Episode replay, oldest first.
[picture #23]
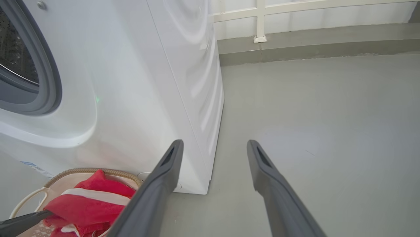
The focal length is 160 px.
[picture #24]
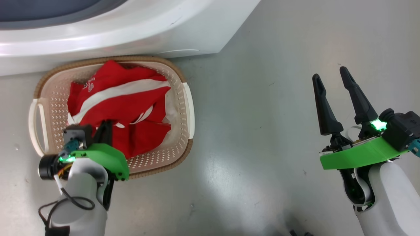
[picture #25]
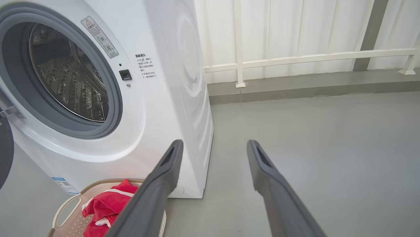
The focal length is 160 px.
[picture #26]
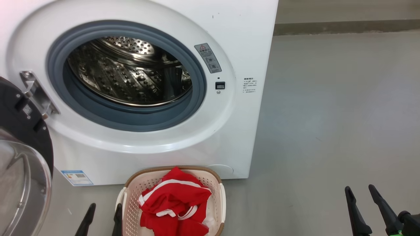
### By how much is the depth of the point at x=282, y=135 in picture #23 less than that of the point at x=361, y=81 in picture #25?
52 cm.

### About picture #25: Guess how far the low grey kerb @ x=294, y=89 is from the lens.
Approx. 111 cm.

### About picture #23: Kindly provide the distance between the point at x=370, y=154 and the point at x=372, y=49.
Approx. 70 cm.

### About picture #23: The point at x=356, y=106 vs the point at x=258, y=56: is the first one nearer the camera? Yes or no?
Yes.

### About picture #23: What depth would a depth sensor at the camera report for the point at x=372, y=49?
Approx. 78 cm.

